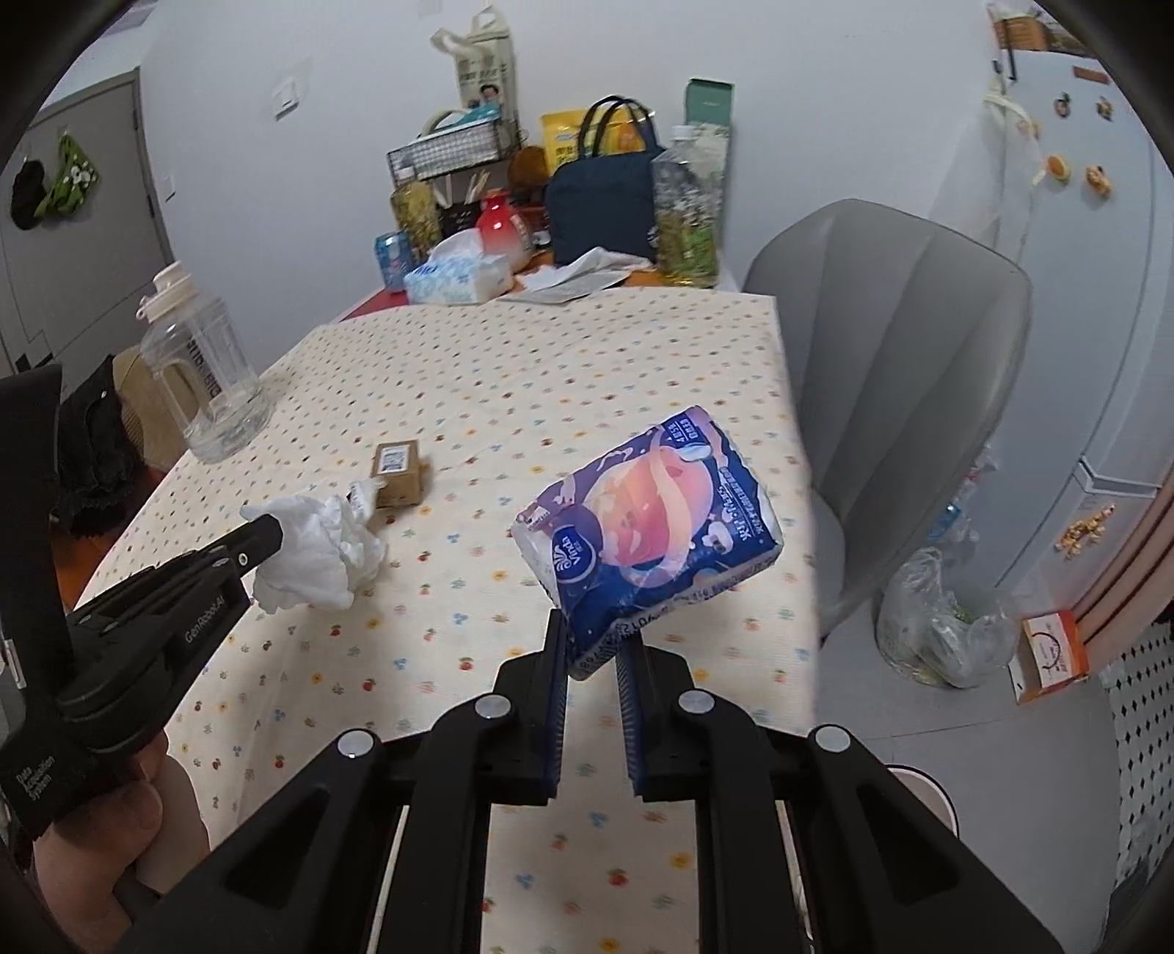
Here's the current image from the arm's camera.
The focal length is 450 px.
What's the depth to the tissue at (666, 521)? Measure in cm.
10.2 cm
How wide is the tissue at (666, 521) from the gripper's point of view? Measure in cm.
5.9 cm
